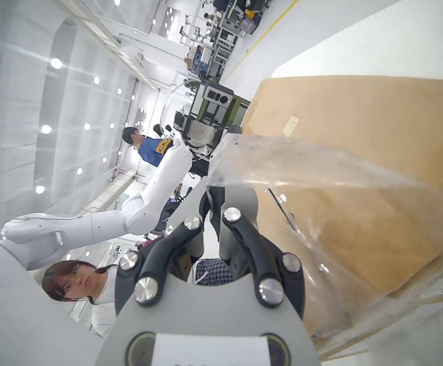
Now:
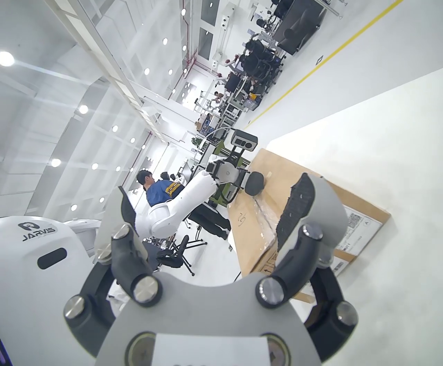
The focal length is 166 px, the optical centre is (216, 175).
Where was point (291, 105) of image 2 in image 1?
[301, 20]
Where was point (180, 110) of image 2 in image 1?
[165, 45]
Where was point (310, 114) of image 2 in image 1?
[327, 30]
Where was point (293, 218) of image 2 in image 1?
on the gripper
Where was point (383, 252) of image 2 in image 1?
out of view
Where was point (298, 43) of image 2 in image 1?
out of view
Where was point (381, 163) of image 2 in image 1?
out of view
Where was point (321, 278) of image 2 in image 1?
on the gripper
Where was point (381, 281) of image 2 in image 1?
out of view
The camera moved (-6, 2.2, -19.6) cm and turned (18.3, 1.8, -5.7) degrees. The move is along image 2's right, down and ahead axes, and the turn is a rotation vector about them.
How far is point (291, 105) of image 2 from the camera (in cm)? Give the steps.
Same point in image 1: (301, 20)
Lens distortion: too large to triangulate
Estimated depth ≈ 254.2 cm
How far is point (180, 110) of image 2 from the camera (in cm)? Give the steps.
Same point in image 1: (165, 45)
Lens distortion: too large to triangulate
Estimated depth ≈ 539.9 cm
